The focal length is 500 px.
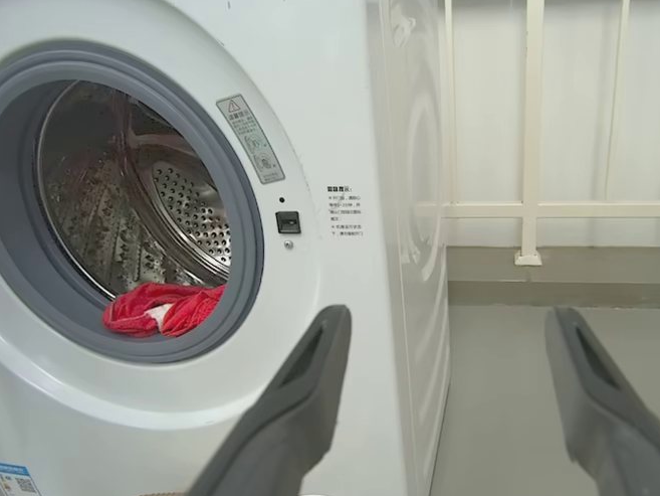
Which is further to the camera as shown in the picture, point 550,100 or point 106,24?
point 550,100

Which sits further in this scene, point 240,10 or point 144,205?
point 144,205

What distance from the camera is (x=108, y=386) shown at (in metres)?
0.653

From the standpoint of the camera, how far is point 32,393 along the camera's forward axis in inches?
26.43

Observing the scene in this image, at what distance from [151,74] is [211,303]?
0.812 ft

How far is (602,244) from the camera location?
1.396 m

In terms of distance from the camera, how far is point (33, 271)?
64.8cm

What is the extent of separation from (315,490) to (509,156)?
1101mm

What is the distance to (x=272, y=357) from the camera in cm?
56.3

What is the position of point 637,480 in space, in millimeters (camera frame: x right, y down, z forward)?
(43, 33, 61)

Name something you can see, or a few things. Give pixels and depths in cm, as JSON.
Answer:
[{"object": "white front-loading washer", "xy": [311, 29], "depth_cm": 41.4}, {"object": "cream railing", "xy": [533, 80], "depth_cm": 120.7}]

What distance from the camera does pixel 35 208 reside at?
675 mm

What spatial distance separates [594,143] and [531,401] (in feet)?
2.638

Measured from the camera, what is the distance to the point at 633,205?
1.224 metres

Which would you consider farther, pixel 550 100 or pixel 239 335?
pixel 550 100

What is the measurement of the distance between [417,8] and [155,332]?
0.497m

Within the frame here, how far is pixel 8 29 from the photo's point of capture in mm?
525

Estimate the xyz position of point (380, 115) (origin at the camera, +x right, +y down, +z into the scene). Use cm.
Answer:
(4.3, -11.5, 43.4)
